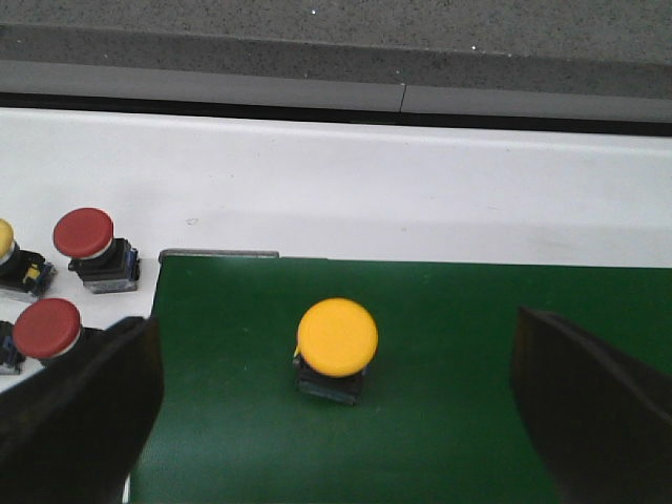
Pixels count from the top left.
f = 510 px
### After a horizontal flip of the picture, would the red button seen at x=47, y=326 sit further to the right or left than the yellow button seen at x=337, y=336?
Right.

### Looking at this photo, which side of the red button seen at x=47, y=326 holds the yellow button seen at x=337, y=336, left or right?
Right.

